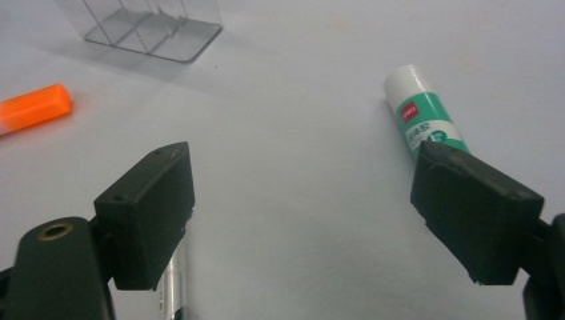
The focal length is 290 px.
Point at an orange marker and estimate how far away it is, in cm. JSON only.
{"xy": [40, 106], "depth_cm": 20.0}
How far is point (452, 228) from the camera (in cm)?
8.1
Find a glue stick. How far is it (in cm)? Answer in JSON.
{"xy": [420, 115], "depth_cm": 15.8}
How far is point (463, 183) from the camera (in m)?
0.076
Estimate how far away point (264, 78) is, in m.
0.221
